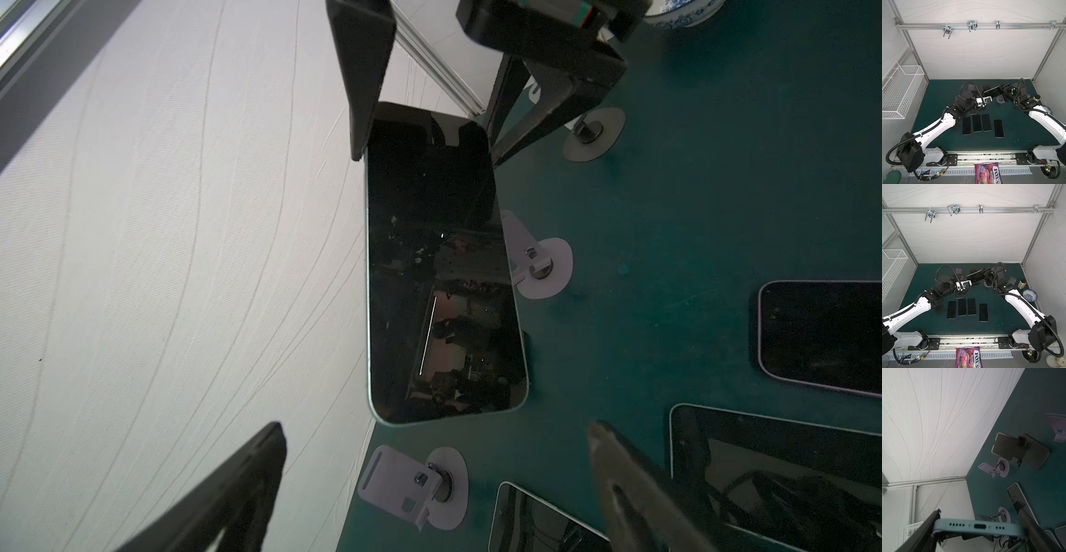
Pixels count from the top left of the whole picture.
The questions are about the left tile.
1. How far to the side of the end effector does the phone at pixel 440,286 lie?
right: 3 millimeters
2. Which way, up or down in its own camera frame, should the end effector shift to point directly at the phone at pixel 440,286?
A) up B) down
A)
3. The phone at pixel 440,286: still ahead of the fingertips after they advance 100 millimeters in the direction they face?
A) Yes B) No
B)
